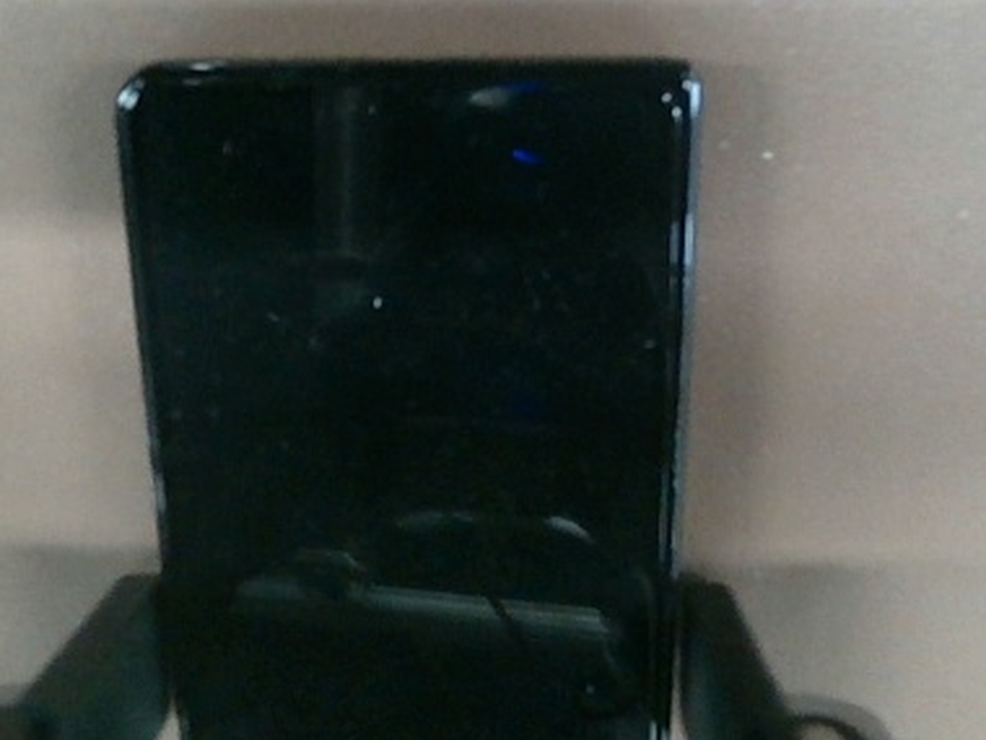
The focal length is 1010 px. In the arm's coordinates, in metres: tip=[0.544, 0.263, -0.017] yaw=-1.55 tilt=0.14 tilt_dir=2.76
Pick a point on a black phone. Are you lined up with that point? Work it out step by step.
Black phone: at (411, 349)
Spot straight below the gripper: (433, 616)
Error right in the picture ~ 0.002 m
Error up in the picture ~ 0.057 m
Picture right, in the arm's axes = (cos(yaw), sin(yaw)) = (cos(-1.55), sin(-1.55)) = (0.021, -1.000)
Picture up, in the arm's axes = (-sin(yaw), cos(yaw)) = (1.000, 0.021)
Move = error right * picture right + error up * picture up = 0.002 * (0.021, -1.000) + 0.057 * (1.000, 0.021) = (0.057, -0.001) m
Target = tip + move = (0.544, 0.263) + (0.057, -0.001) = (0.601, 0.262) m
Distance to move = sqrt(0.057**2 + (-0.001)**2) = 0.057 m
Lined up (within 0.02 m)? 0.057 >= 0.02, so no
